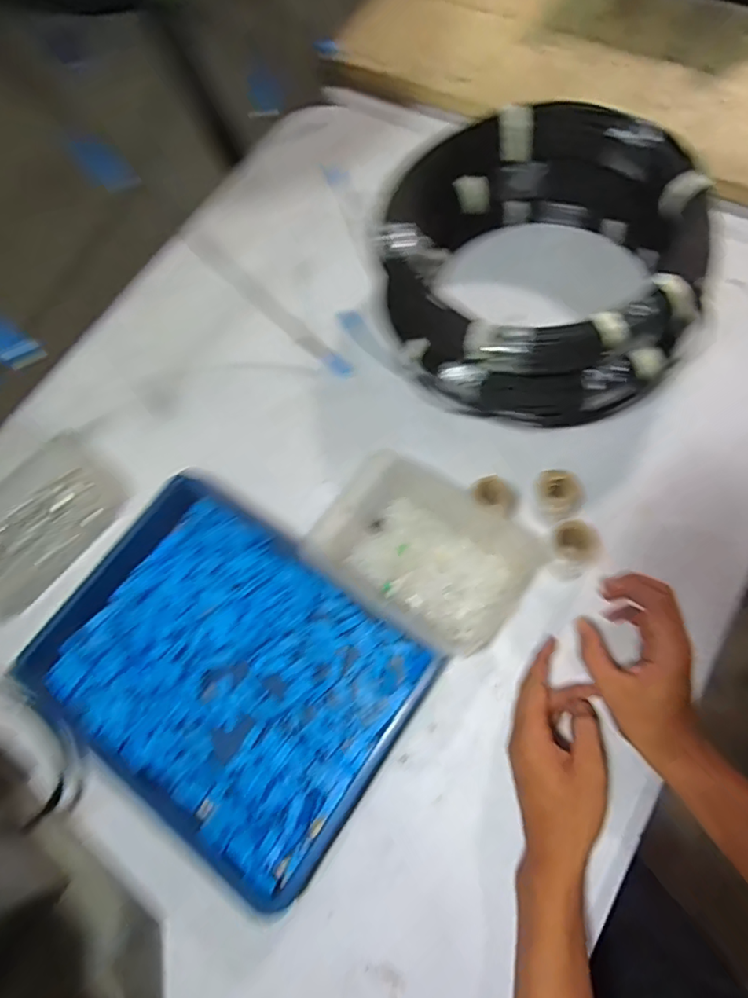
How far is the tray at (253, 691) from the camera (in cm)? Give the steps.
Opposite edges: (82, 581), (350, 816)
Actual size ≈ 31.1 cm
Size in the image = sqrt((350 - 82)^2 + (816 - 581)^2) = 356 px
Focal length ≈ 540 px
Distance = focal length * actual size / size in the image = 540 * 31.1 / 356 = 47.2 cm
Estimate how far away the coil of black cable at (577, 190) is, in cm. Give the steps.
Opposite edges: (379, 257), (710, 257)
Actual size ≈ 32.4 cm
Size in the image = 710 - 379 = 331 px
Distance = focal length * actual size / size in the image = 540 * 32.4 / 331 = 52.9 cm
